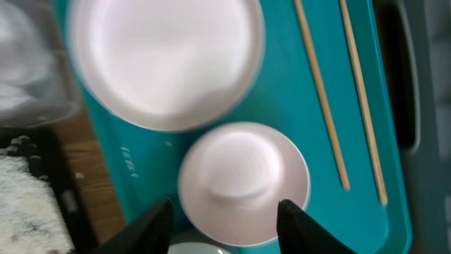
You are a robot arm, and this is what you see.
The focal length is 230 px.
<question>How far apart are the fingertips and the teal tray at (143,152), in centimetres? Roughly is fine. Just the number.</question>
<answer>18</answer>
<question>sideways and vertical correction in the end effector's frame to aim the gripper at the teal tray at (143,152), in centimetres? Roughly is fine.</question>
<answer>left 9, down 6</answer>
